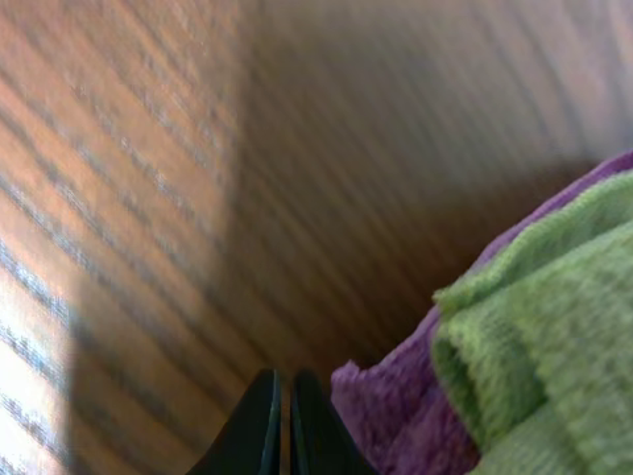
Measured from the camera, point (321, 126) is twelve centimetres away.
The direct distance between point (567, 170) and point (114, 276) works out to fifteen centimetres.
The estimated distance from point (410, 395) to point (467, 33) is eleven centimetres.
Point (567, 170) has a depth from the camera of sixteen centimetres.
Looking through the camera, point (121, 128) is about nine centimetres away.
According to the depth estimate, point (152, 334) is ten centimetres from the camera.
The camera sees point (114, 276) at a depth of nine centimetres.
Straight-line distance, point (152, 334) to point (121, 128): five centimetres.
